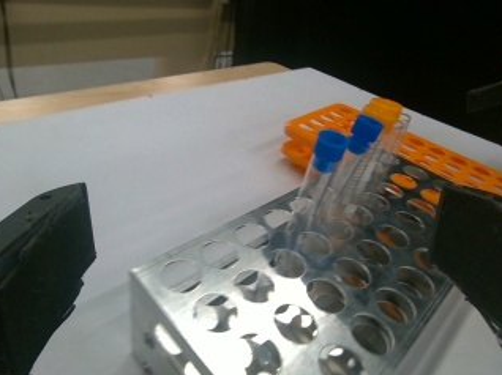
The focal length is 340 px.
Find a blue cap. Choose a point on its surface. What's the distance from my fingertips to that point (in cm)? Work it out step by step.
Where the fingertips would meet: pixel (254, 195), depth ≈ 11.2 cm
Blue cap: pixel (332, 144), depth ≈ 17.5 cm
Ahead = object depth − fingertip depth = 17.5 − 11.2 = 6.3 cm
Right of the fingertips ≈ 4.5 cm
Down from the fingertips ≈ -2.5 cm
Distance = √(ahead² + right² + down²) = √(6.3² + 4.5² + (-2.5)²) = 8.1 cm
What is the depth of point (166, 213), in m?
0.295
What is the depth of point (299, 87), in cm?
62.5
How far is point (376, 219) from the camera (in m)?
0.212
